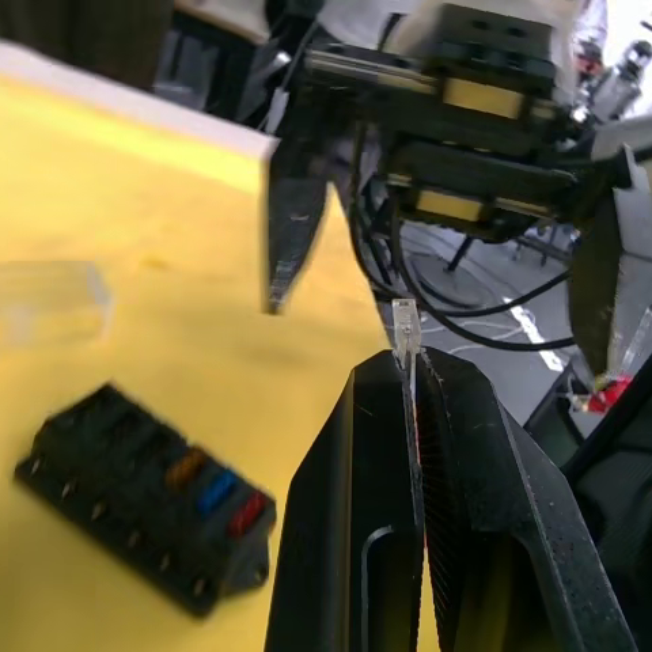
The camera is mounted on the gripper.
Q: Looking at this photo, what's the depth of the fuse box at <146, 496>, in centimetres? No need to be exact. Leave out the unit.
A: 18
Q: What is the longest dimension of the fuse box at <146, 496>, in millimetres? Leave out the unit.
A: 99
